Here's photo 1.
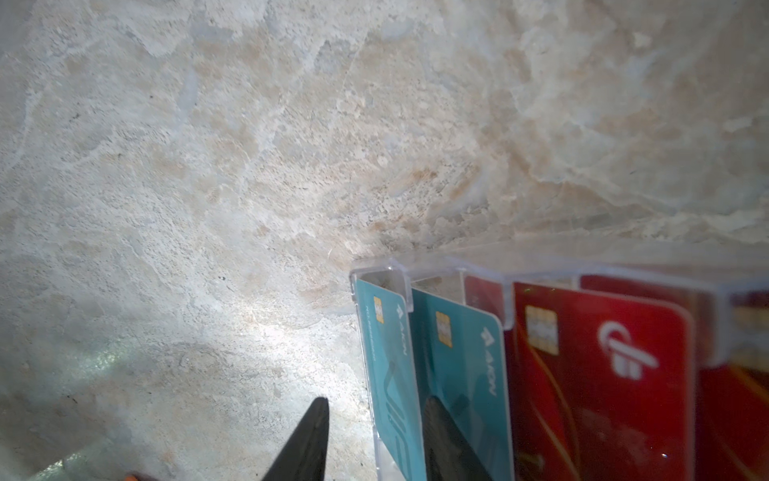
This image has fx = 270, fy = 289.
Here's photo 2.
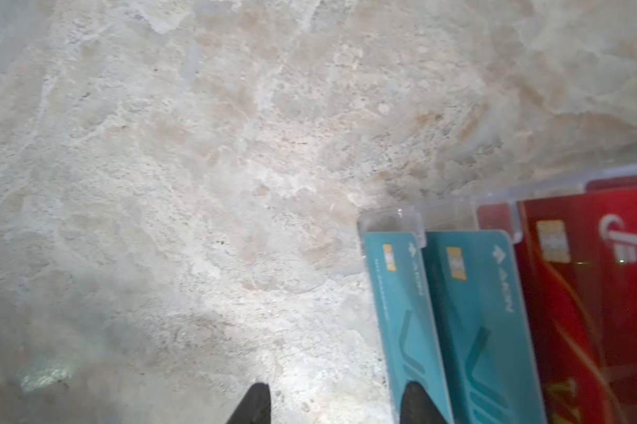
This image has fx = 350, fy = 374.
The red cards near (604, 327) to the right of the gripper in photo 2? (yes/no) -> Yes
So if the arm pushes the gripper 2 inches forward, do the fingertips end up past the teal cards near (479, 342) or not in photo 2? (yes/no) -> Yes
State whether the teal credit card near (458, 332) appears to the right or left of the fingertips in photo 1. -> right
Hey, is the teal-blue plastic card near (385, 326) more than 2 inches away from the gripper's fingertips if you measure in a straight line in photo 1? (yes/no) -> No
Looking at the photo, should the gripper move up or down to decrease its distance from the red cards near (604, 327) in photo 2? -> up
